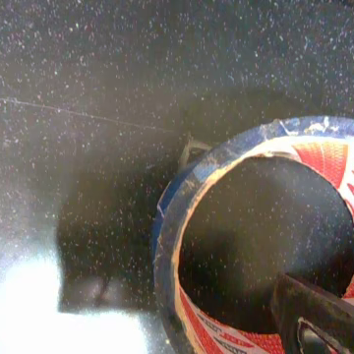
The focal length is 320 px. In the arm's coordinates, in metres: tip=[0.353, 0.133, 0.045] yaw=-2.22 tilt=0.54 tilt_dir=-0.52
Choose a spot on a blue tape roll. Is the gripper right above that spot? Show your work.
Blue tape roll: pixel (279, 247)
Where the gripper would land: (137, 255)
Error right in the picture ~ 0.059 m
Error up in the picture ~ 0.006 m
Picture right, in the arm's axes = (cos(yaw), sin(yaw)) = (cos(-2.22), sin(-2.22)) = (-0.605, -0.797)
Picture up, in the arm's axes = (-sin(yaw), cos(yaw)) = (0.797, -0.605)
Move = error right * picture right + error up * picture up = 0.059 * (-0.605, -0.797) + 0.006 * (0.797, -0.605) = (-0.031, -0.051) m
New position = tip + move = (0.353, 0.133) + (-0.031, -0.051) = (0.322, 0.082) m
Length of the move = sqrt((-0.031)**2 + (-0.051)**2) = 0.060 m
Lined up (within 0.02 m)? 0.060 >= 0.02, so no
